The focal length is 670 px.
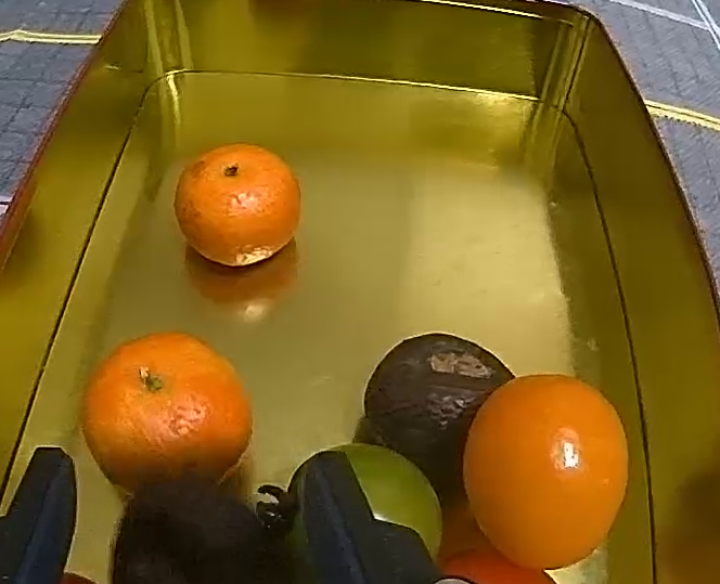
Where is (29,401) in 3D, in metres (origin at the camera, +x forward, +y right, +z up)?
(0.163, -0.089, -0.031)

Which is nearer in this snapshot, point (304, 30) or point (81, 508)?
point (81, 508)

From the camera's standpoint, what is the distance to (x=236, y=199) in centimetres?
18.4

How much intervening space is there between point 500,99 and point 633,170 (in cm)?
8.1

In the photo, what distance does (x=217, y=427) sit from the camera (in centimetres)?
14.4

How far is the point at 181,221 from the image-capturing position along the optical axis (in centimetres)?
19.1

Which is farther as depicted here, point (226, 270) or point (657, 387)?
point (226, 270)

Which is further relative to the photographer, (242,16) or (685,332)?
(242,16)

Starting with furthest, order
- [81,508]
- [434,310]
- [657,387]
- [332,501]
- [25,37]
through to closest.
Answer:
[25,37], [434,310], [657,387], [81,508], [332,501]

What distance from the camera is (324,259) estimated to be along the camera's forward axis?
0.682 feet

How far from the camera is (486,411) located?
0.132 metres

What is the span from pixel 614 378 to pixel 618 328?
1.9 cm

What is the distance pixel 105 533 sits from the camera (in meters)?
0.149

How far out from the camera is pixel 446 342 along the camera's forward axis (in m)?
0.170

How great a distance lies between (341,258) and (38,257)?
92 mm

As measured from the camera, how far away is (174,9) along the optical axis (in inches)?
9.03

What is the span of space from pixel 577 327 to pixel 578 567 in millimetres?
74

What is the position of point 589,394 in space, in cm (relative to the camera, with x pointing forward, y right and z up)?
(13.0, 4.8, -2.0)

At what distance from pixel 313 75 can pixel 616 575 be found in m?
0.209

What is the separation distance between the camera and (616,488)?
124mm

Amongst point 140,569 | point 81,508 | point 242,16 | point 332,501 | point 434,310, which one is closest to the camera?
point 332,501

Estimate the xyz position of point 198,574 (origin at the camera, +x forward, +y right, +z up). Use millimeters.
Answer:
(119, -29, -55)

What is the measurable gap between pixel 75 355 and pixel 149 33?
0.421 ft
